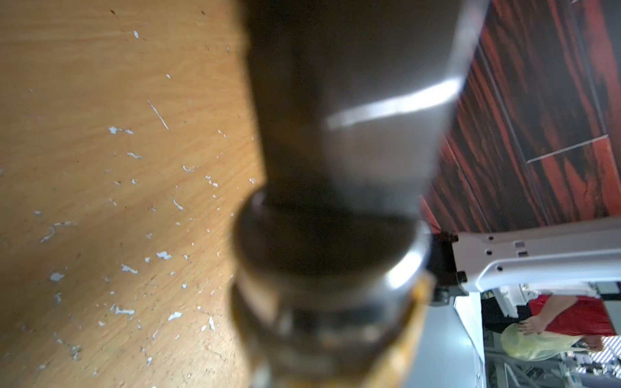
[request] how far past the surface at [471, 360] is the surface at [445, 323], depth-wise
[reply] 45.9 cm
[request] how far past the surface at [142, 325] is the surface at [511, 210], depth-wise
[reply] 34.7 cm
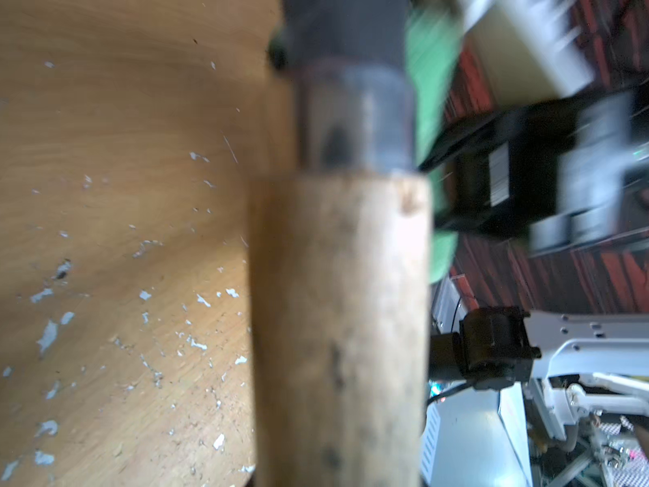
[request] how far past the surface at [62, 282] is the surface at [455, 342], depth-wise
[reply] 19.8 cm
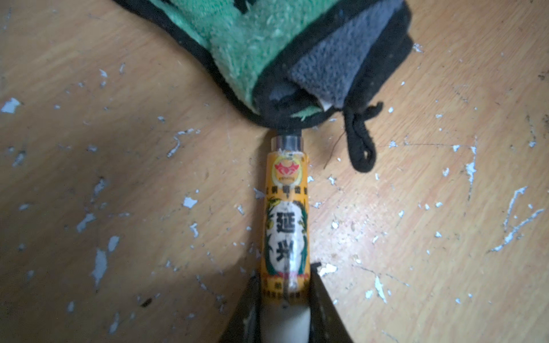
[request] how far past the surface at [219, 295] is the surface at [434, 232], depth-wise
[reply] 2.5 cm
